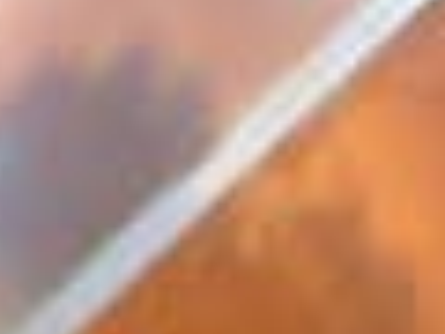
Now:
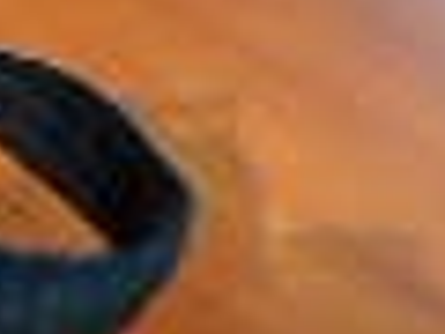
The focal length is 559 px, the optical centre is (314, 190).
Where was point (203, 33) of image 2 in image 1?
out of view
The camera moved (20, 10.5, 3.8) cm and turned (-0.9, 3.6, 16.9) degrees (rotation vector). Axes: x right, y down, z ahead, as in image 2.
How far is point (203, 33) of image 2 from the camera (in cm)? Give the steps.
In image 1: out of view, so can't triangulate
Depth ≈ 23.2 cm
